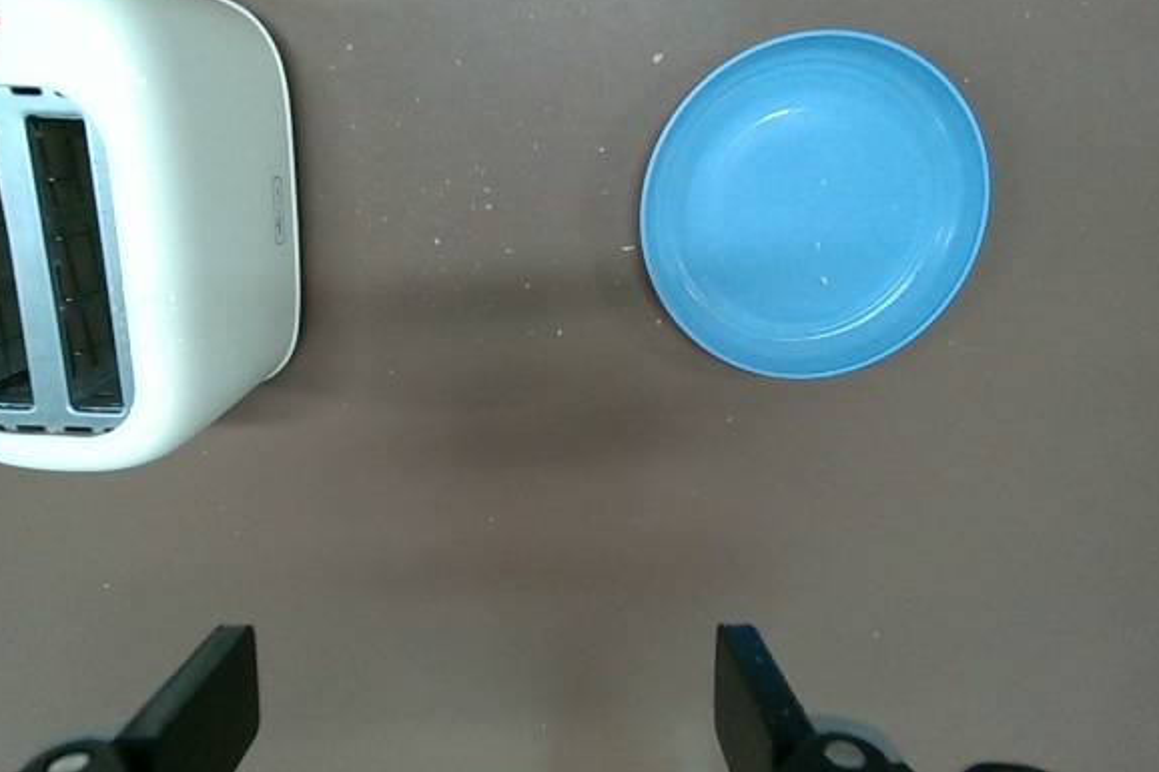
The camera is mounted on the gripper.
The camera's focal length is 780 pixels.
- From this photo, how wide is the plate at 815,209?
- 19.9 centimetres.
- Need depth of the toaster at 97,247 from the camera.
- 35.4 centimetres.
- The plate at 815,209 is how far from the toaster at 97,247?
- 38.5 centimetres.
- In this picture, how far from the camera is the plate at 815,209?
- 46.3 centimetres.
